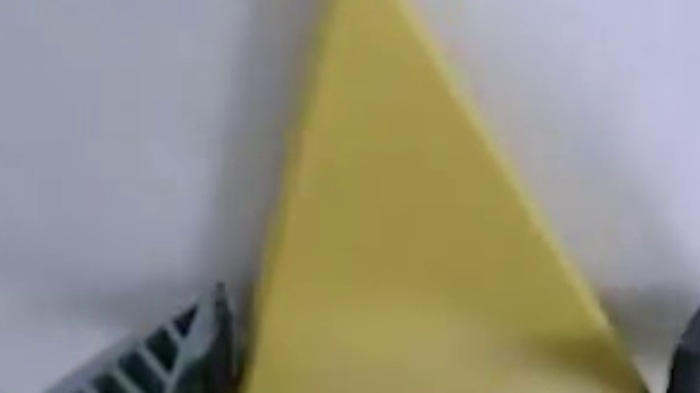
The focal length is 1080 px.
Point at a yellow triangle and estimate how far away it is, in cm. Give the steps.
Position in the image: (444, 389)
Endpoints: (257, 304), (644, 386)
Apparent span = √((644 - 257)² + (386 - 304)²) = 396 px
Real span ≈ 4.2 cm
Depth = focal length × real span / apparent span = 1080 × 4.2 / 396 = 11.5 cm
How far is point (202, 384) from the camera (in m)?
0.110
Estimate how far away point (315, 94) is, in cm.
10.9
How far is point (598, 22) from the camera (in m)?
0.109
